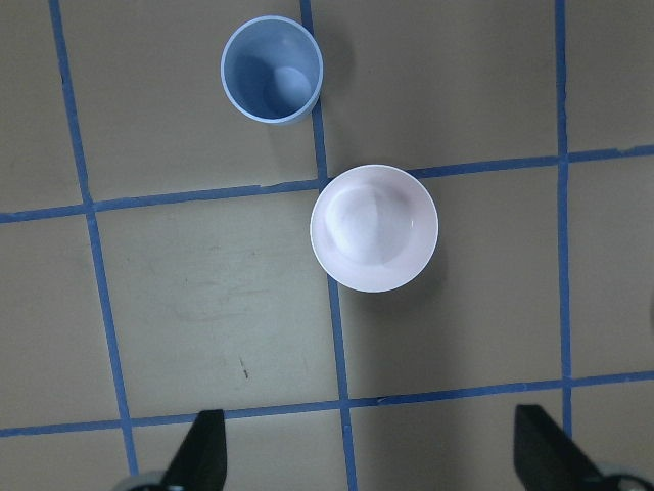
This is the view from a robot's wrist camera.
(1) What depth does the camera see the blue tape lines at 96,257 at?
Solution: Approximately 0.492 metres.
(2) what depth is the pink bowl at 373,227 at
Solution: Around 0.484 metres.
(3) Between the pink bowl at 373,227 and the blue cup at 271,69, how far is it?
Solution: Estimated: 0.185 metres.
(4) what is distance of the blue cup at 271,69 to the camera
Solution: About 0.459 metres.
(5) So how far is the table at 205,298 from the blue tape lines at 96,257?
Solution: That's roughly 0.121 metres.
